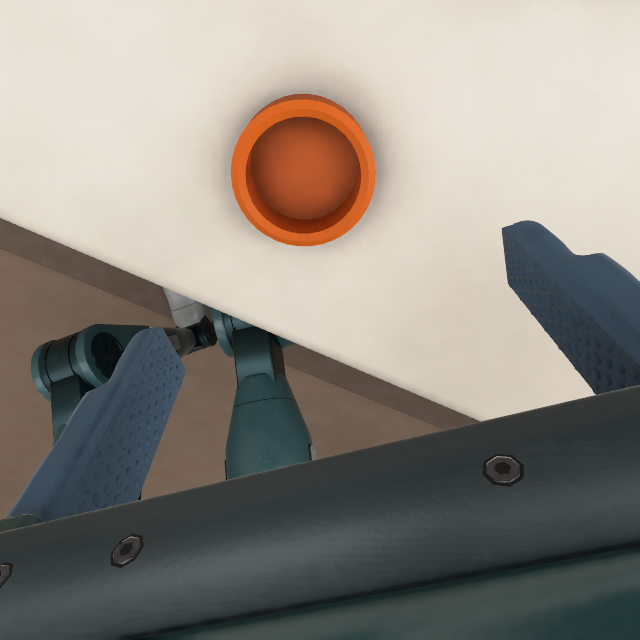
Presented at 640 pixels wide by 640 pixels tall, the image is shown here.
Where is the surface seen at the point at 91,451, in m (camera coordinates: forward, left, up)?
(0.108, 0.052, -0.030)

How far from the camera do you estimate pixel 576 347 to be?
0.345 ft

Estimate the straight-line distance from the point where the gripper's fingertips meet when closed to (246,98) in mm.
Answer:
169

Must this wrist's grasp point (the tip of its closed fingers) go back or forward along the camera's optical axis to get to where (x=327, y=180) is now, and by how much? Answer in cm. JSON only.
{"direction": "forward", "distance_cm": 13.3}

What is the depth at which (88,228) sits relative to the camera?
302mm

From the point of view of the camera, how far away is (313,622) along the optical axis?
0.158 ft

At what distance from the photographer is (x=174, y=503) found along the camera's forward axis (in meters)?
0.068

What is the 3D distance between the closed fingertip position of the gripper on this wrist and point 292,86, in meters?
0.167

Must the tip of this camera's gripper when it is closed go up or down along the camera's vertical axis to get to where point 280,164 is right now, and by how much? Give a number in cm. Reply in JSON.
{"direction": "up", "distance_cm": 8.8}

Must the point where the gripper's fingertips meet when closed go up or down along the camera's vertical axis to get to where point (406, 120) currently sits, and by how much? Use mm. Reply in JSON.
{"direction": "up", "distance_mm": 110}

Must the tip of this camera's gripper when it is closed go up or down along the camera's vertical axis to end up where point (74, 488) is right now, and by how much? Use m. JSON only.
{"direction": "down", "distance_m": 0.041}

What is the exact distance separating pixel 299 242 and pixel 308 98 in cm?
7.7

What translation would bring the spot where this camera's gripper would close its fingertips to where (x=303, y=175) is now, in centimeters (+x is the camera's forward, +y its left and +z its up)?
(13.1, 1.3, 8.2)

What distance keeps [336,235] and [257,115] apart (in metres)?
0.077

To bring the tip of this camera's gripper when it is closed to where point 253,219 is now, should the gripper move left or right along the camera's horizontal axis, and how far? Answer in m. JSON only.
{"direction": "left", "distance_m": 0.042}

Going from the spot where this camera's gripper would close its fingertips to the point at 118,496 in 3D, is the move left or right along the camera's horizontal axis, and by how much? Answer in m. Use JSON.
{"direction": "left", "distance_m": 0.051}

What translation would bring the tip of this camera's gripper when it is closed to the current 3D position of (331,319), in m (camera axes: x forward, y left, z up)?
(0.187, -0.005, -0.005)

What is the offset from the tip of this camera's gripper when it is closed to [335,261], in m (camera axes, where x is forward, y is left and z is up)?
(0.164, -0.007, 0.034)

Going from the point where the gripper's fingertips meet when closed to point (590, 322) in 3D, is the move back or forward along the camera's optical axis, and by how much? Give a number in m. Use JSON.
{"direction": "back", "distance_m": 0.057}

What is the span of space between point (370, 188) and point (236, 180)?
0.074m
